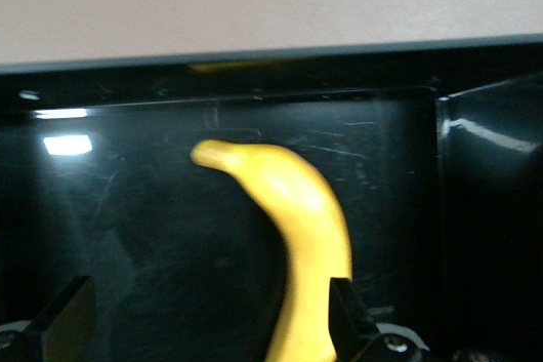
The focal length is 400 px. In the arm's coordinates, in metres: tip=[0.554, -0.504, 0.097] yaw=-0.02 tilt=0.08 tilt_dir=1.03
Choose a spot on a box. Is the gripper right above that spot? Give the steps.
Box: pixel (479, 164)
Going straight down, the gripper lands at: (216, 240)
Error right in the image ≈ 0.159 m
Error up in the image ≈ 0.049 m
Image right, in the arm's axes = (cos(yaw), sin(yaw)) = (cos(-0.02), sin(-0.02)) = (1.000, -0.020)
Image up, in the arm's axes = (-sin(yaw), cos(yaw)) = (0.020, 1.000)
Move = error right × image right + error up × image up = 0.159 × (1.000, -0.020) + 0.049 × (0.020, 1.000) = (0.160, 0.046) m
Target = tip + move = (0.554, -0.504) + (0.160, 0.046) = (0.714, -0.458) m
Length of the move = √(0.160² + 0.046²) = 0.166 m
Lined up (within 0.02 m)? 0.166 ≥ 0.02, so no
